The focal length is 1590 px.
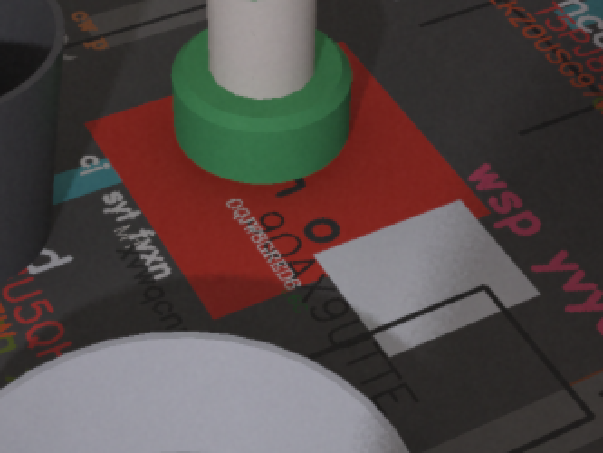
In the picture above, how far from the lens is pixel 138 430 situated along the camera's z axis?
53.8cm

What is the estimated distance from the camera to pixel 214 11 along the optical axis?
1.970 ft

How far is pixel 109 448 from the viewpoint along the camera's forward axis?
535 millimetres

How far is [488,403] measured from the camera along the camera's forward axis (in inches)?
21.98

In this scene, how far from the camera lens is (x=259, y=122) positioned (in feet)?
2.002

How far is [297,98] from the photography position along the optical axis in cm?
61.8
